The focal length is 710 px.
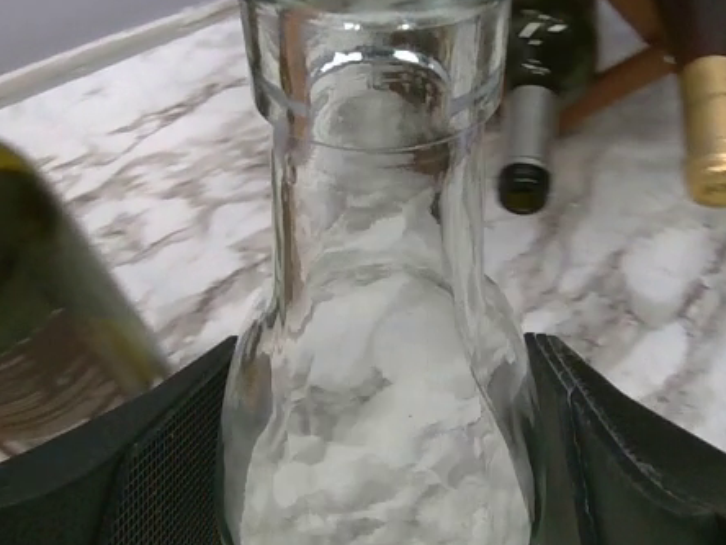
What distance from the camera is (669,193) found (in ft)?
1.432

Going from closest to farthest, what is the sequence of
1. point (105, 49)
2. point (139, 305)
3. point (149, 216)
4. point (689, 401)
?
point (689, 401) < point (139, 305) < point (149, 216) < point (105, 49)

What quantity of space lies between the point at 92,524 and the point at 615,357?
13.62 inches

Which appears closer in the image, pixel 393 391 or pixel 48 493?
pixel 48 493

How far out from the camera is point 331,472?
0.104m

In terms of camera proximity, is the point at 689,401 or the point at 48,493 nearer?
the point at 48,493

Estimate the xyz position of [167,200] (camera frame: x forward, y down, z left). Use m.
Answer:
(0.467, -0.046, 0.125)

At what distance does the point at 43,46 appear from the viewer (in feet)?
1.841

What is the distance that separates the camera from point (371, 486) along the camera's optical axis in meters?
0.104

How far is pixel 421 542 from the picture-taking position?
10.5cm

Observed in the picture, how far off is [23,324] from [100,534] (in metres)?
0.168

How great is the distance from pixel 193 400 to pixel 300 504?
0.022 metres

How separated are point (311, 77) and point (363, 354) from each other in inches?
1.54

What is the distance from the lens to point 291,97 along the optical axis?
0.291ft

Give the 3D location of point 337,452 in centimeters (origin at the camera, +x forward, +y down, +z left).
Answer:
(10.4, 2.6, 0.3)

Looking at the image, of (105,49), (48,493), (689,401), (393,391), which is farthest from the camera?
(105,49)

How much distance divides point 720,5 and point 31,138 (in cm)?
44.4

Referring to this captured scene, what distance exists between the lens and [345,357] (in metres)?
0.102

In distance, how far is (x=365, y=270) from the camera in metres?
0.100

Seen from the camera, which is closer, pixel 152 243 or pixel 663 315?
pixel 663 315

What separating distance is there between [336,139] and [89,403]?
208mm

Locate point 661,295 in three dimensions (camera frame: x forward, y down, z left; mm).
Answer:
(395, 13, -172)

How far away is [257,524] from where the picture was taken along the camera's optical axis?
4.25 inches
